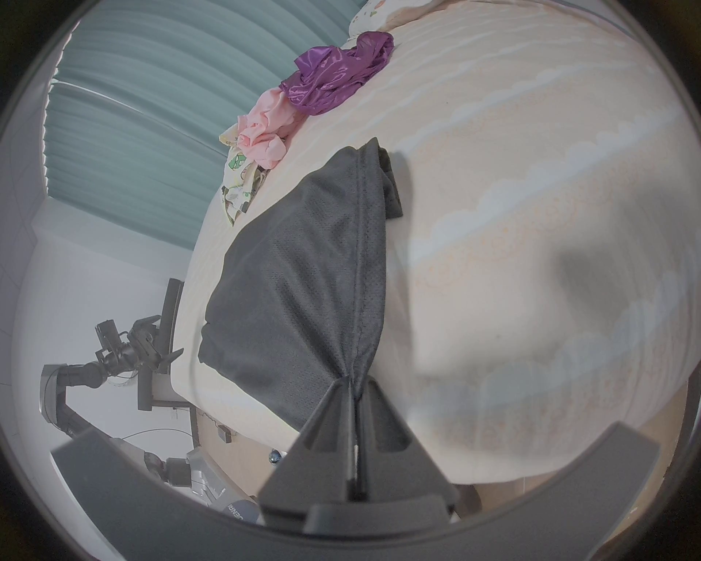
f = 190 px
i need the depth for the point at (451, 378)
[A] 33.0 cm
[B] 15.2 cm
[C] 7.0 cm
C

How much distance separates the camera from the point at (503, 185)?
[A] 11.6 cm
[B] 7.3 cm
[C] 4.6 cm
B

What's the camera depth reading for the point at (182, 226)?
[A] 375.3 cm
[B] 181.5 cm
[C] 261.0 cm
B

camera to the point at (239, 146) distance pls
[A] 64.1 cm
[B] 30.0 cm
B

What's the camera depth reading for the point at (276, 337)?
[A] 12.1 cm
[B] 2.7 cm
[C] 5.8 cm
A

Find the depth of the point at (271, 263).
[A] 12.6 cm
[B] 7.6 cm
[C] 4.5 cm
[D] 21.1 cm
A

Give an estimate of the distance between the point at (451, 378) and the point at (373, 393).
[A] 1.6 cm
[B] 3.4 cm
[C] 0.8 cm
B

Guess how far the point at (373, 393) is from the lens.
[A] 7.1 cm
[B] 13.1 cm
A

